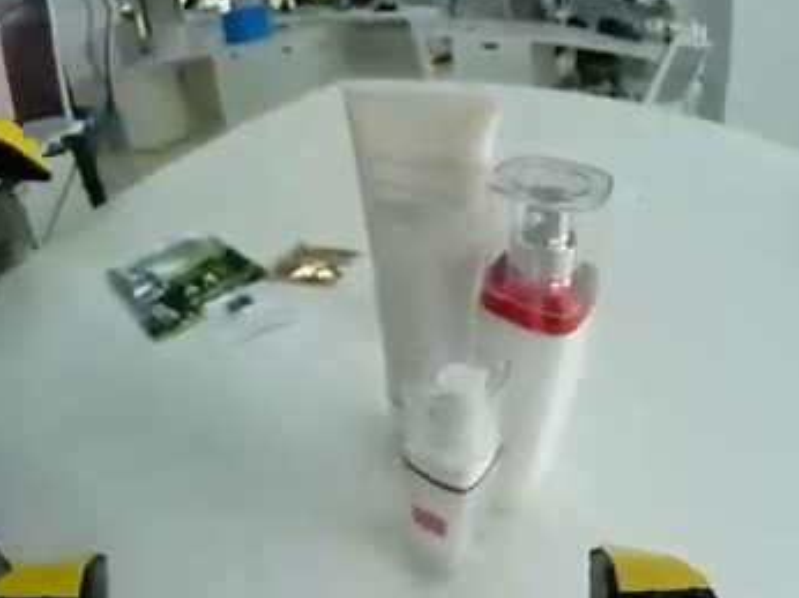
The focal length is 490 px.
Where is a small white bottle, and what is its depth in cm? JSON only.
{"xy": [451, 416], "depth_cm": 14.6}
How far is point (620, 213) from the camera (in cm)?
45.4
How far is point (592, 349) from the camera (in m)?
0.309
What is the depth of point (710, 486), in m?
0.214
